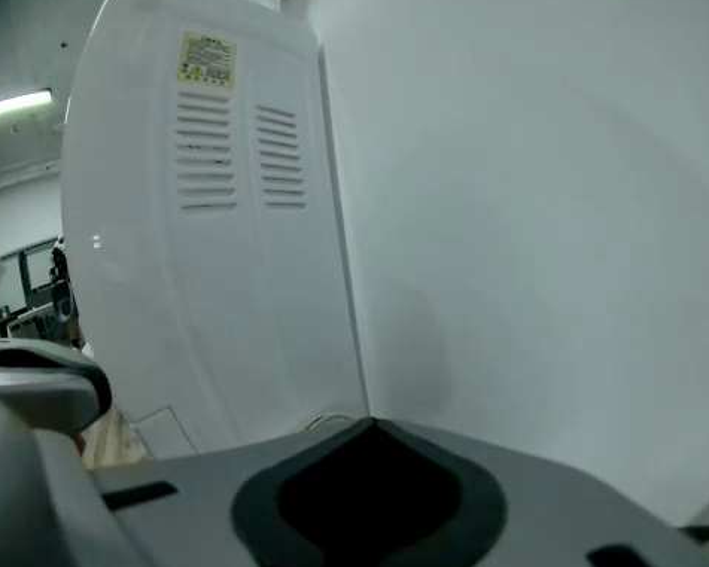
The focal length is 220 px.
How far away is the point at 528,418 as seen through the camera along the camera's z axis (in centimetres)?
16.2

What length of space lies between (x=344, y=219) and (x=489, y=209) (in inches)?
6.46

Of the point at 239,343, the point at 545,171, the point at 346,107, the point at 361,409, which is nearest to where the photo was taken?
the point at 545,171

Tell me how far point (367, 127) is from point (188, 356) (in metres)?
0.283

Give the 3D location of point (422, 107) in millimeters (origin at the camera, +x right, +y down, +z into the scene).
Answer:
(58, -167, 181)

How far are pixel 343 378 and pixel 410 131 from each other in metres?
0.314

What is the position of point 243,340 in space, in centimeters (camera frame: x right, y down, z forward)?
(-11.0, 5.3, 21.0)

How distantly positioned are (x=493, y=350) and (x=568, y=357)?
0.068m

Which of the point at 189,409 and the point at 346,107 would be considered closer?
the point at 189,409

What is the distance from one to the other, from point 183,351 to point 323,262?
178mm

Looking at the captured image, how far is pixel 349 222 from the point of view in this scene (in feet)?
0.885

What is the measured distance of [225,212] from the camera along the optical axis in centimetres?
19.4

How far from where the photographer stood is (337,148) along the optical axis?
0.257 metres

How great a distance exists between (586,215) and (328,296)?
10.82 inches

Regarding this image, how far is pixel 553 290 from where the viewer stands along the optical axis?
5.46 inches

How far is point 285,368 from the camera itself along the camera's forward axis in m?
0.244

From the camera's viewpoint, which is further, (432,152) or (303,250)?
(303,250)

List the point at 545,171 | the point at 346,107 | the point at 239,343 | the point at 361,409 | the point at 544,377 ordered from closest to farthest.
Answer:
the point at 545,171 < the point at 544,377 < the point at 239,343 < the point at 346,107 < the point at 361,409

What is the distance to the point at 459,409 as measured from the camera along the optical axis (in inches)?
8.51

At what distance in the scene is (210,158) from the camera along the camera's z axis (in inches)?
6.99

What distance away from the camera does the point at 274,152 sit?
8.92 inches

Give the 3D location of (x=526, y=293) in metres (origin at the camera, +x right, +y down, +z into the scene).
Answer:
(0.141, 0.005, 0.154)
